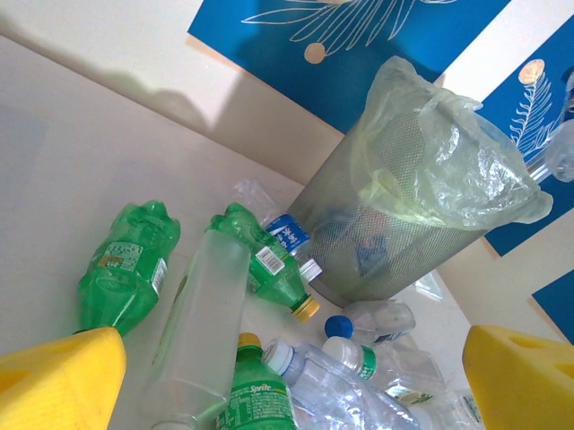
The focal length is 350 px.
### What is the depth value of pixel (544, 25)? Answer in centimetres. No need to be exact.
about 63 centimetres

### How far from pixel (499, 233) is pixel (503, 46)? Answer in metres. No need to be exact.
about 0.45 metres

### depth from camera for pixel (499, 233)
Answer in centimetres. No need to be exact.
about 88 centimetres

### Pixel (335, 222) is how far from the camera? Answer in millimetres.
about 463 millimetres

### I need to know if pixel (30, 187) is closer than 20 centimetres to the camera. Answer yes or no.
no

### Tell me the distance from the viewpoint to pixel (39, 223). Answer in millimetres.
about 310 millimetres

